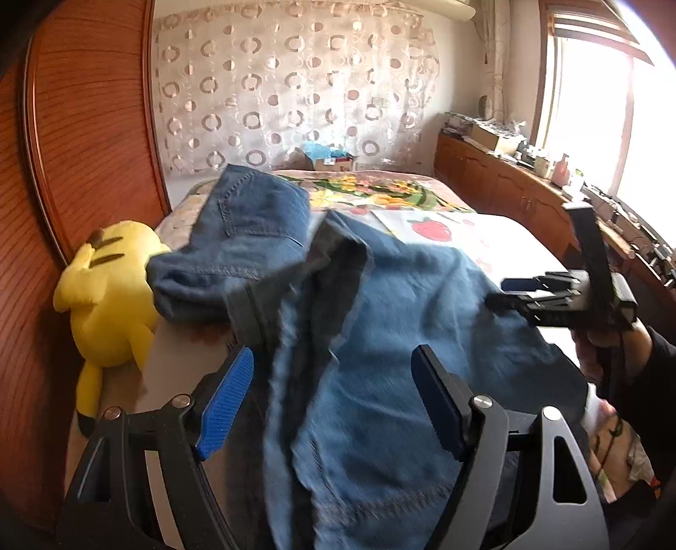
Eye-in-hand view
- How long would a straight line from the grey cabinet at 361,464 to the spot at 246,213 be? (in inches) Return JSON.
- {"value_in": null}
- Given the spot at 432,372 and the spot at 474,148, return the one closer to the camera. Return JSON.
- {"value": "spot at 432,372"}
